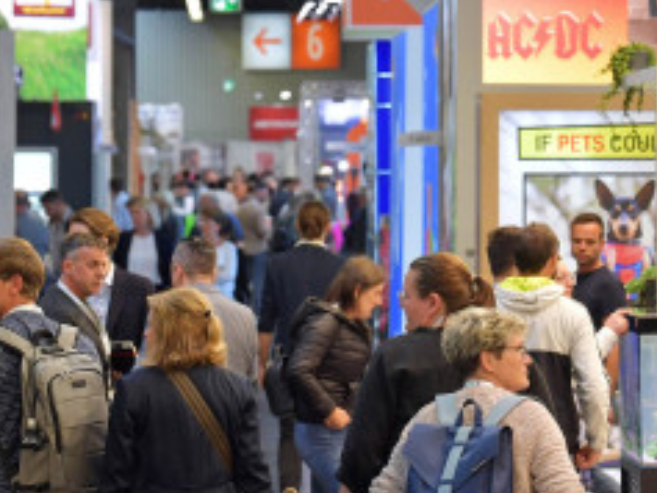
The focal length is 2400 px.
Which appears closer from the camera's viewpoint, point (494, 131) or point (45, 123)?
point (494, 131)

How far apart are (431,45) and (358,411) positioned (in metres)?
8.49

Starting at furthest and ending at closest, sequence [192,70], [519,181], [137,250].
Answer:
[192,70], [137,250], [519,181]

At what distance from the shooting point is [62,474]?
644 cm

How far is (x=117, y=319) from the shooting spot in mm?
9581

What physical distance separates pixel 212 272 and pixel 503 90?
3916 millimetres

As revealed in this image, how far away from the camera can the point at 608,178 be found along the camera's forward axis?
12742 mm

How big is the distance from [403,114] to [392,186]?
1.10 metres

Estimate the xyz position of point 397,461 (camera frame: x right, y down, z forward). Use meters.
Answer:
(0.16, 0.50, 5.54)

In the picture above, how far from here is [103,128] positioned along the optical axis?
102 ft

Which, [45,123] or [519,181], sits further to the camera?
[45,123]

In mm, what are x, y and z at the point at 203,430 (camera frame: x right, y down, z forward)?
(-323, 479, 6245)

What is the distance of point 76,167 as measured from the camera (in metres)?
26.4

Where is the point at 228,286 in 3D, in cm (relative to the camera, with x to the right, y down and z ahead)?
(-84, 34, 2032)

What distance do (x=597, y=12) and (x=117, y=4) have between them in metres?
24.4

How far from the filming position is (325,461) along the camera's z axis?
8687mm

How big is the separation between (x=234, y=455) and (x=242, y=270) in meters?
15.5

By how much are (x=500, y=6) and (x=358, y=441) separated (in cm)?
702

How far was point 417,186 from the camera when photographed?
15105mm

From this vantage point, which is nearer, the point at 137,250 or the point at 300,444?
the point at 300,444

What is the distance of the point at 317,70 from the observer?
50984 mm

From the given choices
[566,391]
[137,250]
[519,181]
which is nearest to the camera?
[566,391]

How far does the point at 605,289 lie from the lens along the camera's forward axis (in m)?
9.77
